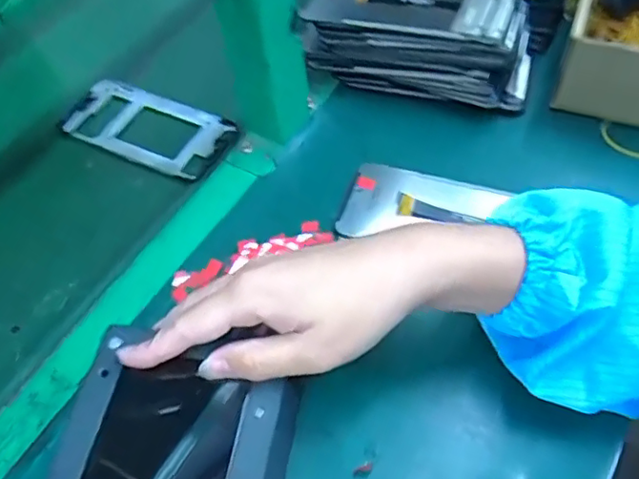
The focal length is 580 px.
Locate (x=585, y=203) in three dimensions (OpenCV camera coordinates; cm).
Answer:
(15.1, -2.0, 33.2)

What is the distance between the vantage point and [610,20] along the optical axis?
1.456 ft

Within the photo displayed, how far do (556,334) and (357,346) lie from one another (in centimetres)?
10.2

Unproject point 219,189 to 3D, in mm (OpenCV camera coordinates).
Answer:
(-83, -42, 483)

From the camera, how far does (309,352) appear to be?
0.966ft

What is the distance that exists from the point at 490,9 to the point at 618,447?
12.94 inches

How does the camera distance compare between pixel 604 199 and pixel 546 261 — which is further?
pixel 604 199

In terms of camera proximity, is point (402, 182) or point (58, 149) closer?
point (402, 182)

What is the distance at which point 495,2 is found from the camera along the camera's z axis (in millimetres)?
464

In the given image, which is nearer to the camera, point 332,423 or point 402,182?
point 332,423

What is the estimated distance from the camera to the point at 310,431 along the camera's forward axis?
1.172ft

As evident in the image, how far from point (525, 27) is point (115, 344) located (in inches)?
15.90

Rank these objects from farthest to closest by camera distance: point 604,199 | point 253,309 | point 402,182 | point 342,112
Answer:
1. point 342,112
2. point 402,182
3. point 604,199
4. point 253,309

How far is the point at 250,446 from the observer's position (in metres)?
0.299

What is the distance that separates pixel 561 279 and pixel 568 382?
64 mm

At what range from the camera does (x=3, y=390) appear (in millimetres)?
393

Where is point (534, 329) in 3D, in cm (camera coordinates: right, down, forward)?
(11.4, 4.8, 30.8)

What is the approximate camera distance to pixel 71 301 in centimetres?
43.3

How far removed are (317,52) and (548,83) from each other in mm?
205

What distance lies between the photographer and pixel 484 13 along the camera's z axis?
1.493ft

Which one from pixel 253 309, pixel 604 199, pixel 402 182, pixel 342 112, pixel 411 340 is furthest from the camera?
pixel 342 112

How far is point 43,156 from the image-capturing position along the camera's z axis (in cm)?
53.8

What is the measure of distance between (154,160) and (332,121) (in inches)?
6.20
